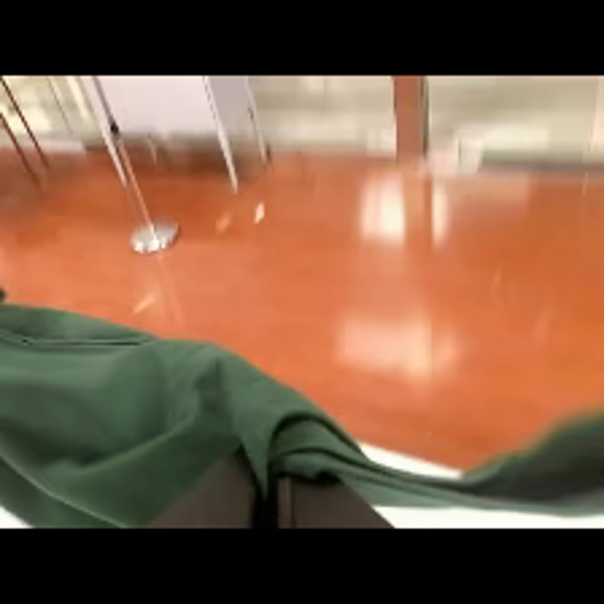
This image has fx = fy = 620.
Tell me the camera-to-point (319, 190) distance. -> The depth is 1.38 m.
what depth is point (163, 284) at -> The camera is 1.24 m from point (163, 284).
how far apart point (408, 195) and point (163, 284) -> Around 0.54 m, point to point.
